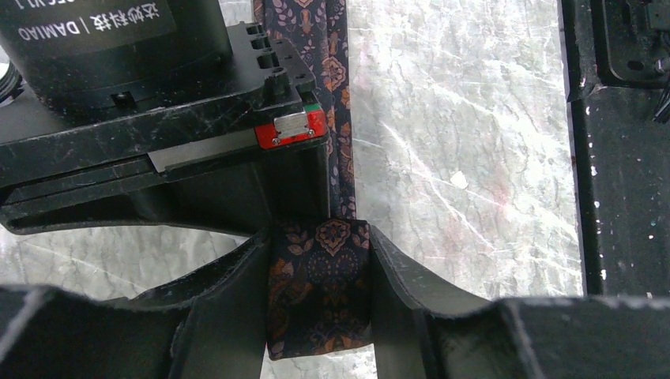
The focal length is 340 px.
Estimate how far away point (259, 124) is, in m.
0.091
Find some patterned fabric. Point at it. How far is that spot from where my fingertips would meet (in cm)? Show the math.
Where the fingertips would meet: pixel (320, 231), depth: about 14.9 cm
Patterned fabric: pixel (319, 300), depth: about 12.3 cm
Ahead = object depth - fingertip depth = 12.3 - 14.9 = -2.6 cm
Right of the fingertips: about 0.1 cm
Down from the fingertips: about 2.2 cm
Straight-line distance = sqrt(ahead^2 + right^2 + down^2) = sqrt((-2.6)^2 + 0.1^2 + 2.2^2) = 3.4 cm
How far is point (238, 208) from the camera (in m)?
0.136
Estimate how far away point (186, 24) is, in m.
0.087
